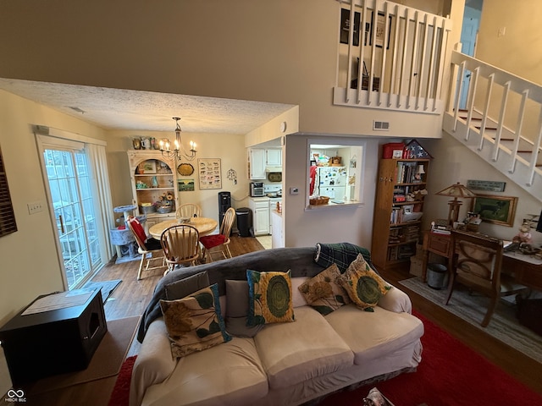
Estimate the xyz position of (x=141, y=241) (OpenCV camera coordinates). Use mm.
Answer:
(-1909, 566, 3119)

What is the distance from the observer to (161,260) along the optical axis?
3785mm

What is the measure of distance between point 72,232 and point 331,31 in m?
4.17

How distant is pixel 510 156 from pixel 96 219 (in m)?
5.92

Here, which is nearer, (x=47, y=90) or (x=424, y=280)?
(x=47, y=90)

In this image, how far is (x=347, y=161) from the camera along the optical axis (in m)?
4.46

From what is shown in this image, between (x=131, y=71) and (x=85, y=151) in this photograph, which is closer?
(x=131, y=71)

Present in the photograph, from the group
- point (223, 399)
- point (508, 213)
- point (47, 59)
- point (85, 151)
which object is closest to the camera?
point (223, 399)

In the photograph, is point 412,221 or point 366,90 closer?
point 366,90

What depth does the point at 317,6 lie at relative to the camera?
2.22 metres

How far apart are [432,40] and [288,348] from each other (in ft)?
13.2

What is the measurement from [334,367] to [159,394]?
3.42 feet

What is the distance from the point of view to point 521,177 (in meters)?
2.42

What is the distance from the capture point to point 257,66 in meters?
2.13

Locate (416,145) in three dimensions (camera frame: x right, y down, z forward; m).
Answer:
(2.24, -0.90, 3.28)

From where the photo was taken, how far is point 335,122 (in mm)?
2572

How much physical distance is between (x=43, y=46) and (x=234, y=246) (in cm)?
369

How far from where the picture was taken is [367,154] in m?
3.34

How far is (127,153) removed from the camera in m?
4.11

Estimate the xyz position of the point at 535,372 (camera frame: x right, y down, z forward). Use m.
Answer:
(2.13, 1.36, 1.71)

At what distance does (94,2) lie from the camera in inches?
65.5

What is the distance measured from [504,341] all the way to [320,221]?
220cm

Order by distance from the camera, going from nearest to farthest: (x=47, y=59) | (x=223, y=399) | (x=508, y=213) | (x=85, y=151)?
1. (x=223, y=399)
2. (x=47, y=59)
3. (x=508, y=213)
4. (x=85, y=151)
